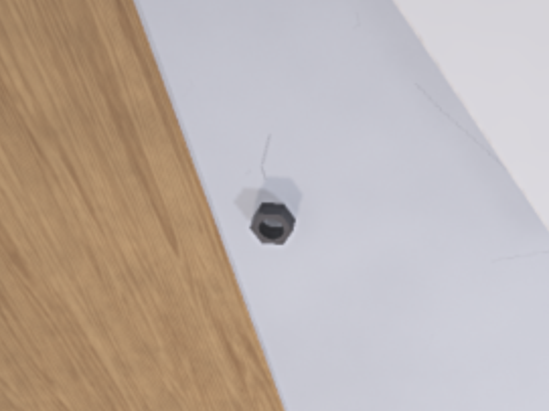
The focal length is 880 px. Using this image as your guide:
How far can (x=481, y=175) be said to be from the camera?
21.0cm

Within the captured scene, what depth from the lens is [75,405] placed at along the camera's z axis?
1644 mm

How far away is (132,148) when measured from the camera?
4.171 ft

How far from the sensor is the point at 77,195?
4.390 ft

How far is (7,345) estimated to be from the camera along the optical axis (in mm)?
1566

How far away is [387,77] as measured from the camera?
0.199 m

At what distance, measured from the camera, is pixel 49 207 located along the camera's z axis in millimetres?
1361
